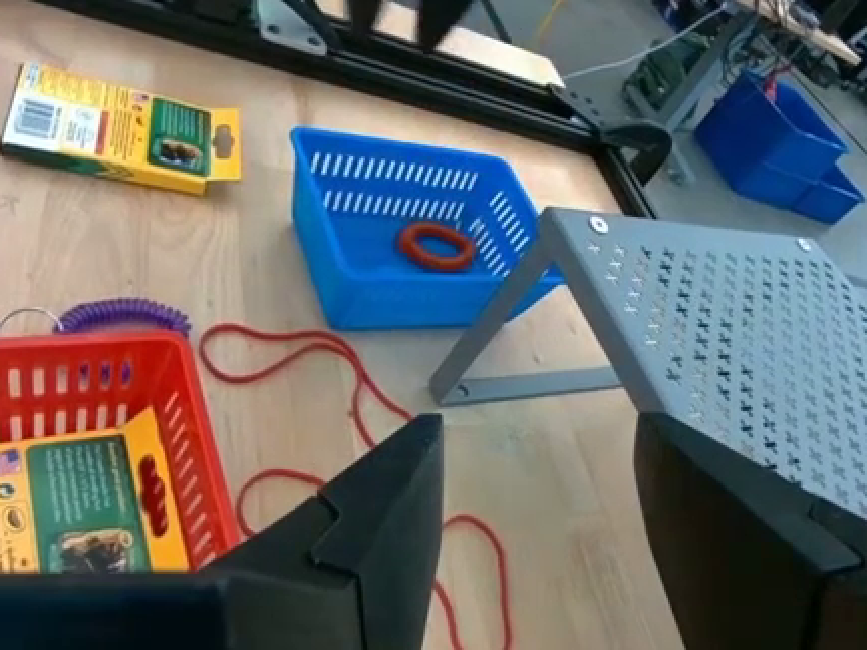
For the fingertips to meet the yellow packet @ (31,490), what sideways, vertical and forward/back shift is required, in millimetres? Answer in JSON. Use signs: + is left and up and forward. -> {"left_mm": 169, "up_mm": -79, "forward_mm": 98}
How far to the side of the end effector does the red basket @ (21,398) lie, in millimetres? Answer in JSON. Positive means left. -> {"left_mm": 174}
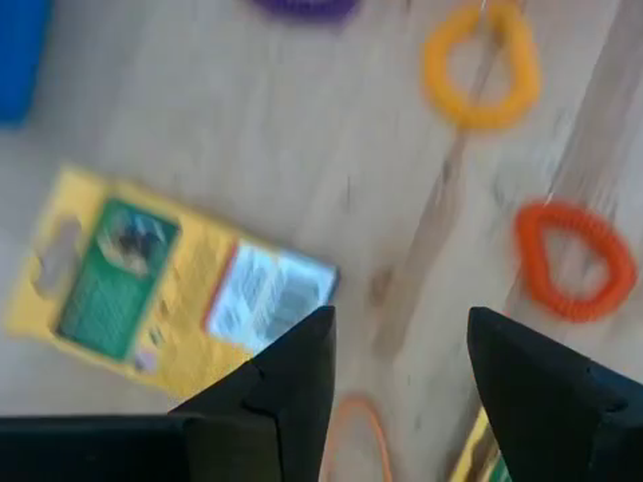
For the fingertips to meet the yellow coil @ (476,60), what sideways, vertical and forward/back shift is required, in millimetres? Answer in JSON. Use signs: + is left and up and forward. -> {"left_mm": -37, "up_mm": 67, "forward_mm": 105}
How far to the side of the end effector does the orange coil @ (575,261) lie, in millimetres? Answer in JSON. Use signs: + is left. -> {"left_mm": -81}
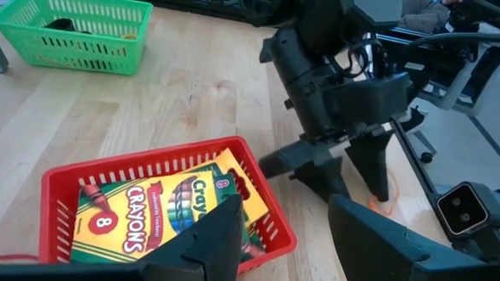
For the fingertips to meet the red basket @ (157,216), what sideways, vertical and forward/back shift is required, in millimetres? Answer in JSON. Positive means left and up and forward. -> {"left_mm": 84, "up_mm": -51, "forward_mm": 70}
